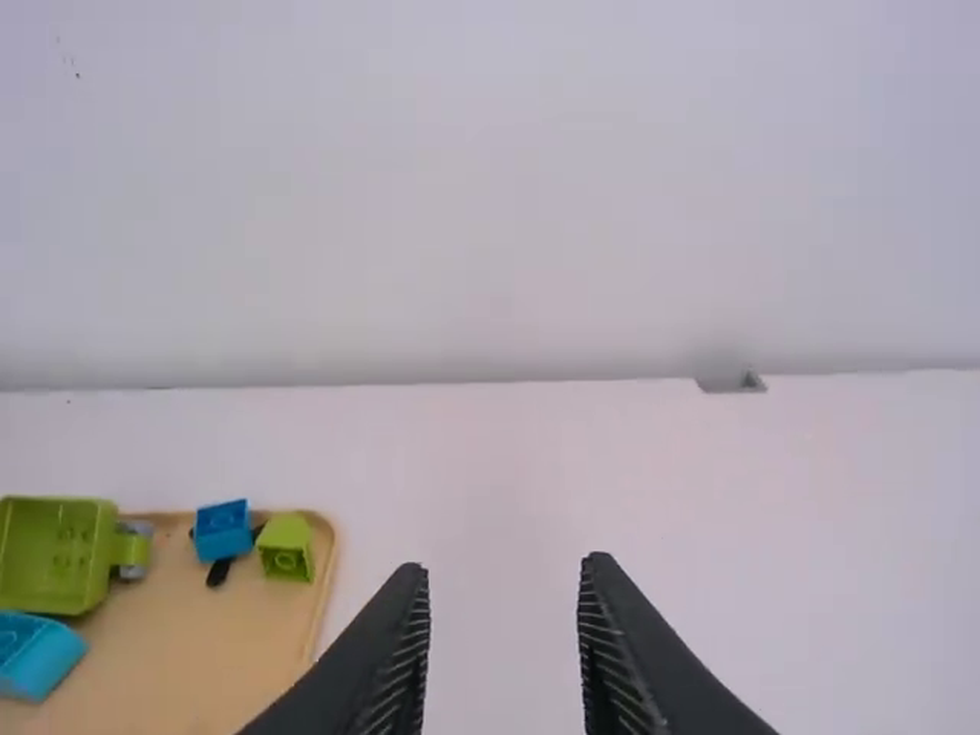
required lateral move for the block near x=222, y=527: Left.
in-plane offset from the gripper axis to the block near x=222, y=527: Left by 0.179 meters and down by 0.182 meters.
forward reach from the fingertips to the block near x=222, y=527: 0.226 meters.
